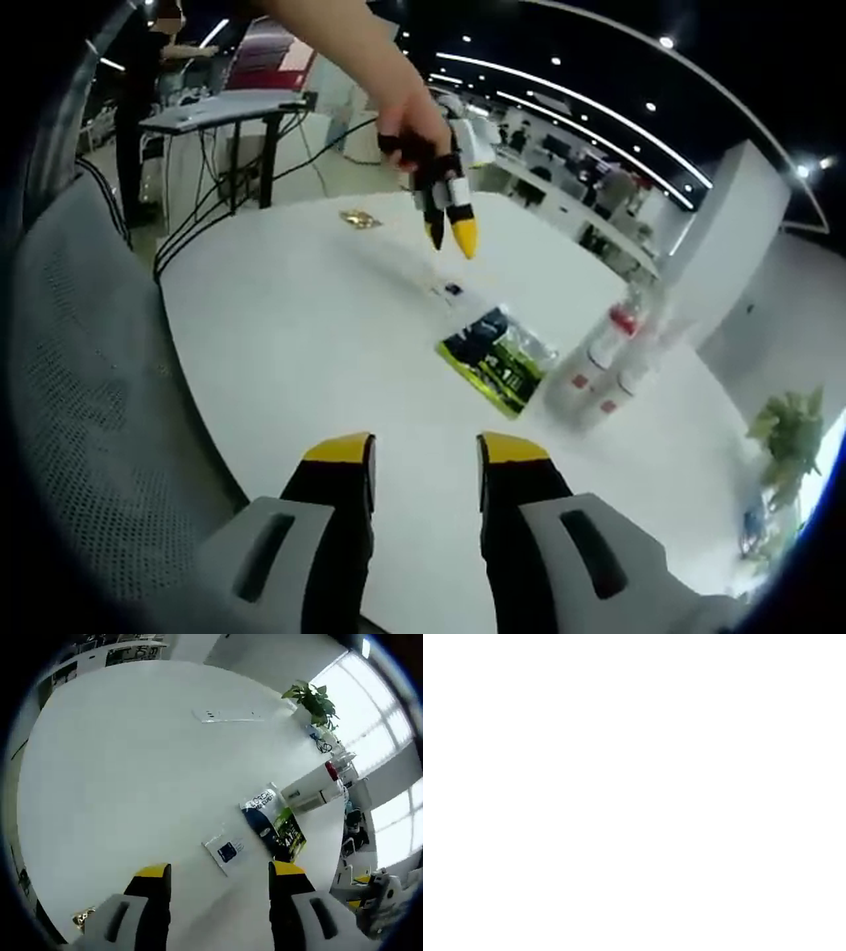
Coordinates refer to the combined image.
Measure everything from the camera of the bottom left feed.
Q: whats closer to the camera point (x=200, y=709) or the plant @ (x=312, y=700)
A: point (x=200, y=709)
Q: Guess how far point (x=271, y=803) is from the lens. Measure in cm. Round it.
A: 25 centimetres
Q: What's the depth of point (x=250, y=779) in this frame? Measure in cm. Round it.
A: 26 centimetres
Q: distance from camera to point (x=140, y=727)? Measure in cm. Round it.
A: 19 centimetres
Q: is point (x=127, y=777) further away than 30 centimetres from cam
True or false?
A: false
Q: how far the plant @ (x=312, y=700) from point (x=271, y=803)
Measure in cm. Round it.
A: 89 centimetres
